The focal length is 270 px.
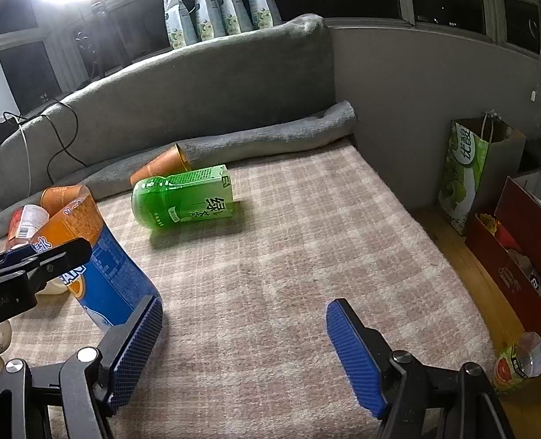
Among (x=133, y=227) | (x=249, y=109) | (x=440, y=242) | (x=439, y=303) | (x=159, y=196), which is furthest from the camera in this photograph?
(x=440, y=242)

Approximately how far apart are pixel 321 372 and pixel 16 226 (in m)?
0.455

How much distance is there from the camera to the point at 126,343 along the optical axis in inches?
2.90

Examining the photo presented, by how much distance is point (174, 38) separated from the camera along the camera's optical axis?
0.478 metres

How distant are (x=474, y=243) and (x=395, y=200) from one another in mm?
396

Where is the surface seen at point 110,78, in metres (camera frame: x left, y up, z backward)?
(0.265, 0.247, -0.362)

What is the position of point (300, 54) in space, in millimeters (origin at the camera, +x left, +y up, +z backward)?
(-55, 268, -385)

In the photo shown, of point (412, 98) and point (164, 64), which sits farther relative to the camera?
point (412, 98)

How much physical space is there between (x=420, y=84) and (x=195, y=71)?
42.1 cm

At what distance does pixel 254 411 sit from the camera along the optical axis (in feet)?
0.522

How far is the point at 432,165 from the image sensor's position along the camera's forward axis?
559 mm

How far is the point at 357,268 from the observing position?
0.793 ft

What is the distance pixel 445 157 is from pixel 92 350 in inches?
27.83

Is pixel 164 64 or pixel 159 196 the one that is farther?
pixel 164 64

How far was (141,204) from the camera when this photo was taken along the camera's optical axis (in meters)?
0.297

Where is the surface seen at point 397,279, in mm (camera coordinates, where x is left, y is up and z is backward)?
(-115, -53, -222)

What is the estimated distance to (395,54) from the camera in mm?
394

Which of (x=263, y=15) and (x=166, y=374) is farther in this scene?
(x=263, y=15)

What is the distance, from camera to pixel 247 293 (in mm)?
242

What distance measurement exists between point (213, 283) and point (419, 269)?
19.8 centimetres

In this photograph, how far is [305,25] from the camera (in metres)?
0.359

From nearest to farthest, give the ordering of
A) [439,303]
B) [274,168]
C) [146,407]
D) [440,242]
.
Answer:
[146,407], [439,303], [274,168], [440,242]
